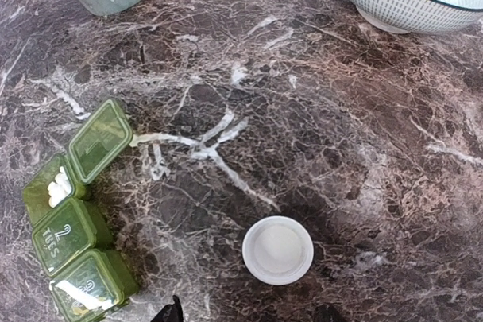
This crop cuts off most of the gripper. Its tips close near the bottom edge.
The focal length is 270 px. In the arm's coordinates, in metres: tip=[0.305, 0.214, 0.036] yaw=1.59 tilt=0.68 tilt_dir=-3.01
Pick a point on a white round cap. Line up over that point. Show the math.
White round cap: pixel (278, 250)
Where the gripper would land: (253, 303)
Offset right in the image ~ 0.011 m
Offset up in the image ~ 0.026 m
Image right, in the arm's axes = (cos(yaw), sin(yaw)) = (cos(1.59), sin(1.59)) = (-0.019, 1.000)
Image up, in the arm's axes = (-sin(yaw), cos(yaw)) = (-1.000, -0.019)
Move = offset right * image right + offset up * image up = 0.011 * (-0.019, 1.000) + 0.026 * (-1.000, -0.019) = (-0.026, 0.011) m
Target = tip + move = (0.305, 0.214) + (-0.026, 0.011) = (0.279, 0.225) m
Length of the move = sqrt((-0.026)**2 + 0.011**2) = 0.028 m
Lined up to begin with (within 0.02 m)? 0.028 >= 0.02, so no
